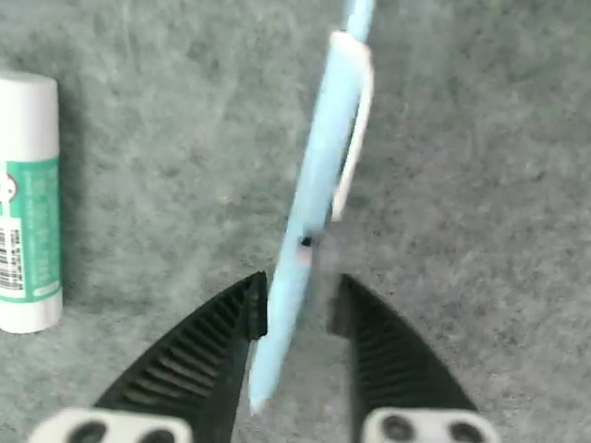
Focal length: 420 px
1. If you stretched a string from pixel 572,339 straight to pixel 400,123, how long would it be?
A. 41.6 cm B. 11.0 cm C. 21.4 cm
B.
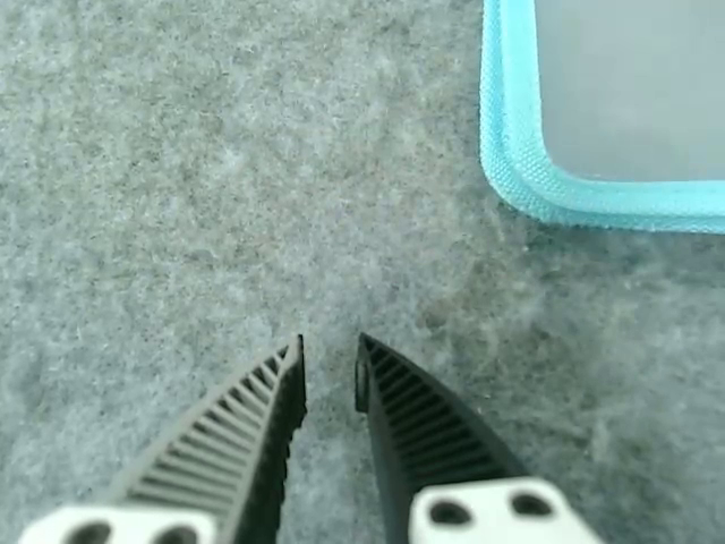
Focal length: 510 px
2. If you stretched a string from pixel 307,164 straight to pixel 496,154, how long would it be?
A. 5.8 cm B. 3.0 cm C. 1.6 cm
A.
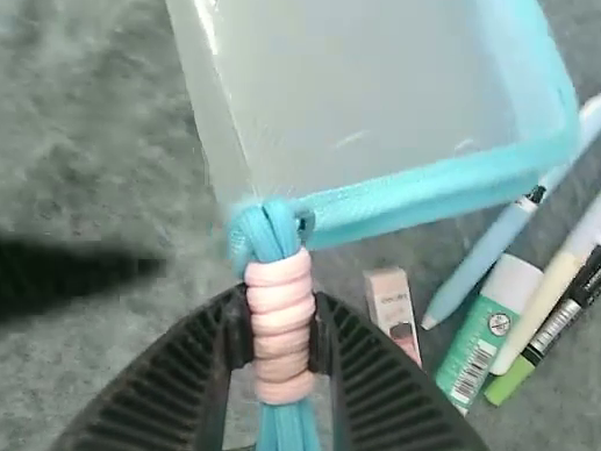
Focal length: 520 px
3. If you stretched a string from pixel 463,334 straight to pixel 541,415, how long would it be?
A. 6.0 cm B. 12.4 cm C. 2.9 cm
A.
